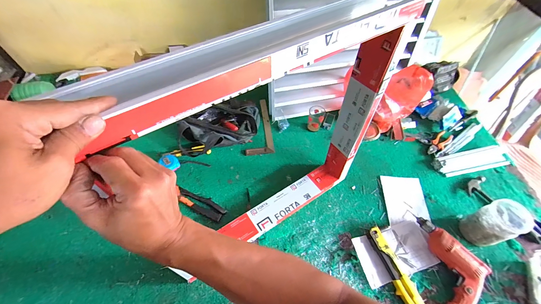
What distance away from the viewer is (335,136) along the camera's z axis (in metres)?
0.73

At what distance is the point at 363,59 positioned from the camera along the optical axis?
0.51 meters

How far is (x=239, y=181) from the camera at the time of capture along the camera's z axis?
0.85 meters

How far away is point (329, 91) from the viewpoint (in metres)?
1.01

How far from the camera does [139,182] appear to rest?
0.22 metres

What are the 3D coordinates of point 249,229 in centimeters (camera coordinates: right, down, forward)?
(-6.3, 23.2, 71.8)

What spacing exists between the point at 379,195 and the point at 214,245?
0.73m

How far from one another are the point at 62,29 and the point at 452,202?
65.06 inches

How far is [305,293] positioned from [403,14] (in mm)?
448

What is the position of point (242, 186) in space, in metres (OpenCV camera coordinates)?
(-0.098, 0.120, 0.845)

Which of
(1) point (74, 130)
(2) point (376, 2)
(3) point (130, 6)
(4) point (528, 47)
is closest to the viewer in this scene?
(1) point (74, 130)

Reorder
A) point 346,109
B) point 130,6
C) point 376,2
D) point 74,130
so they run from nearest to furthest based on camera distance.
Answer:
point 74,130, point 376,2, point 346,109, point 130,6

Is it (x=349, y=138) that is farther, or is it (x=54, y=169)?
(x=349, y=138)

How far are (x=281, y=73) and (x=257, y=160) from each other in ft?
2.02

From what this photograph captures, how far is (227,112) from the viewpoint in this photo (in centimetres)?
92.3

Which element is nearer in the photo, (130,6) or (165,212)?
(165,212)

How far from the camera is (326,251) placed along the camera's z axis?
734mm

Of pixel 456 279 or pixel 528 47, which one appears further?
pixel 528 47

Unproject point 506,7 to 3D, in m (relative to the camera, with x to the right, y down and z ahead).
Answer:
(1.034, -0.633, 1.051)

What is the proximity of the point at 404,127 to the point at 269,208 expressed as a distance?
0.70 m

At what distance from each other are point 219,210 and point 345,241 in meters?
0.41

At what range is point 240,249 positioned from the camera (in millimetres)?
289

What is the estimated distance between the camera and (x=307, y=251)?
0.73 metres
